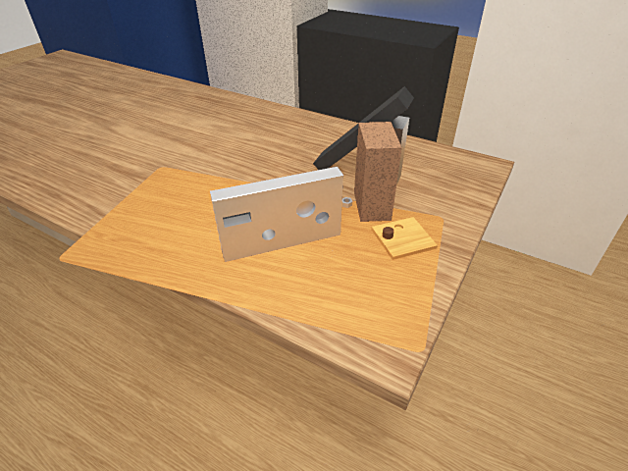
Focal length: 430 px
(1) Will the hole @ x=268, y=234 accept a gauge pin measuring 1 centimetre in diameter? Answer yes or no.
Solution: Yes
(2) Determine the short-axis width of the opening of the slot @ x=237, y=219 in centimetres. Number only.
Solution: 2
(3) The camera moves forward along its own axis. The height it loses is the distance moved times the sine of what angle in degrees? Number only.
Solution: 41
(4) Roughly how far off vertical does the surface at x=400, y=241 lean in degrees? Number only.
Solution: 90
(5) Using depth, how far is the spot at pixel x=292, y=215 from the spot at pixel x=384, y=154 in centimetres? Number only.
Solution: 18
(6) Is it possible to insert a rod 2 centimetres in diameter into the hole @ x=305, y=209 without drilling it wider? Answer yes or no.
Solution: Yes
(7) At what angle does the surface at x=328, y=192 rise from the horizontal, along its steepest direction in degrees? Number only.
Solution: 90
